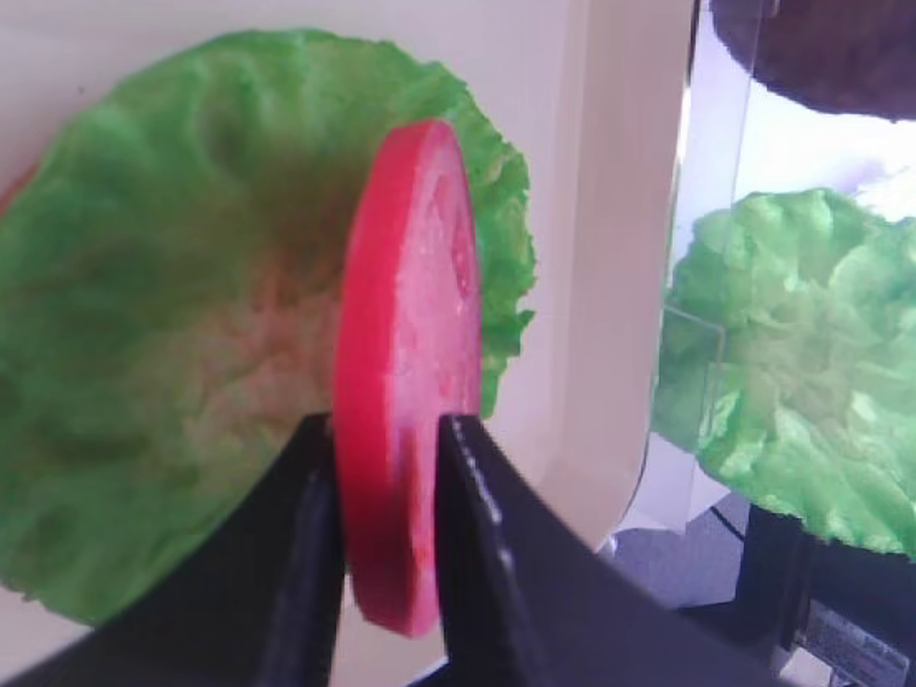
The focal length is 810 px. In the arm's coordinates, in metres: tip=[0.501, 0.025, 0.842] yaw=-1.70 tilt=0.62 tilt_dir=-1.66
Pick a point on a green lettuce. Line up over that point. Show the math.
Green lettuce: pixel (156, 363)
Spot straight below the gripper: (269, 352)
Gap right in the picture ≈ -0.021 m
Gap up in the picture ≈ 0.003 m
Picture right, in the arm's axes = (cos(yaw), sin(yaw)) = (cos(-1.70), sin(-1.70)) = (-0.129, -0.992)
Picture up, in the arm's axes = (-sin(yaw), cos(yaw)) = (0.992, -0.129)
Move = gap right × picture right + gap up × picture up = -0.021 × (-0.129, -0.992) + 0.003 × (0.992, -0.129) = (0.006, 0.020) m
Goal = tip + move = (0.501, 0.025) + (0.006, 0.020) = (0.507, 0.045) m
Length of the move = √(0.006² + 0.020²) = 0.021 m
Lined up before the move (within 0.02 m)? 0.021 ≥ 0.02, so no
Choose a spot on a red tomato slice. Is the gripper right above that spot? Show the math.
Red tomato slice: pixel (409, 363)
Spot straight below the gripper: (269, 352)
Gap right in the picture ≈ -0.006 m (measured in the arm's xy plane; from this camera angle, the point appears right of the landing spot)
Gap up in the picture ≈ 0.020 m
Picture right, in the arm's axes = (cos(yaw), sin(yaw)) = (cos(-1.70), sin(-1.70)) = (-0.129, -0.992)
Picture up, in the arm's axes = (-sin(yaw), cos(yaw)) = (0.992, -0.129)
Move = gap right × picture right + gap up × picture up = -0.006 × (-0.129, -0.992) + 0.020 × (0.992, -0.129) = (0.021, 0.003) m
Goal = tip + move = (0.501, 0.025) + (0.021, 0.003) = (0.522, 0.028) m
Length of the move = √(0.021² + 0.003²) = 0.021 m
Lined up (within 0.02 m)? 0.021 ≥ 0.02, so no
